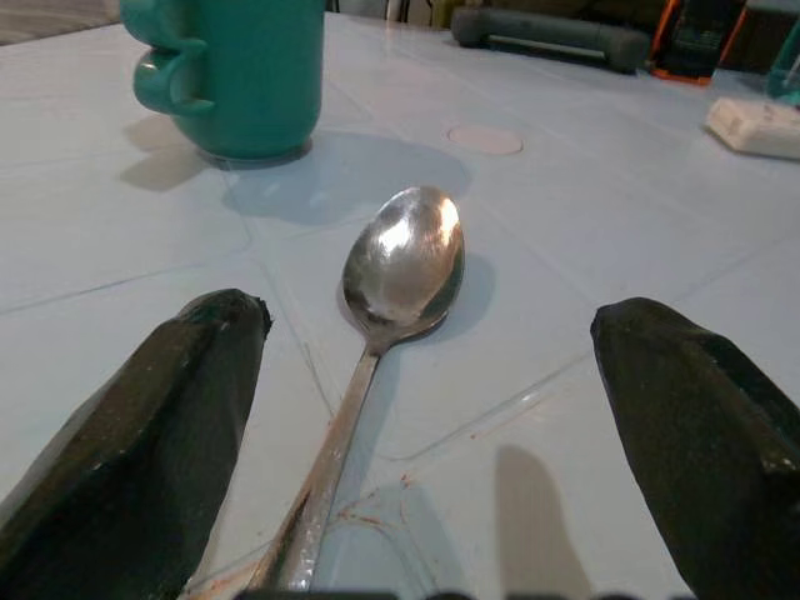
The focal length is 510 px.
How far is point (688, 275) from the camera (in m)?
0.214
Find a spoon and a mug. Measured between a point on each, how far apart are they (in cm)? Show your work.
Spoon: pixel (404, 268), depth ≈ 16.4 cm
Mug: pixel (231, 68), depth ≈ 21.1 cm
Difference in the image plane ≈ 11.1 cm
Depth difference = 21.1 - 16.4 = 4.7 cm
Straight-line distance = sqrt(difference in the image plane^2 + depth difference^2) = sqrt(11.1^2 + 4.7^2) = 12.1 cm
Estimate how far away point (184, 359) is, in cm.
6.9
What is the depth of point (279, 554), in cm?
10.8
